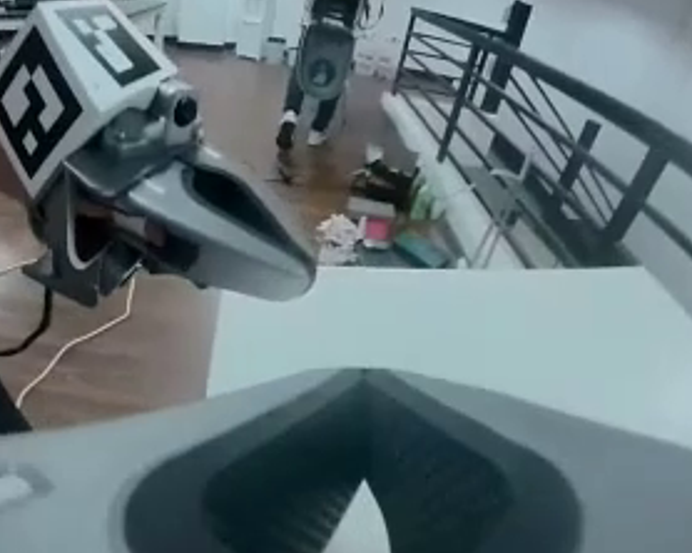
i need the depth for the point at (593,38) about 401.1 centimeters
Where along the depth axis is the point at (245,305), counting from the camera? about 46.7 centimeters
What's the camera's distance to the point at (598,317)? about 55.4 centimeters
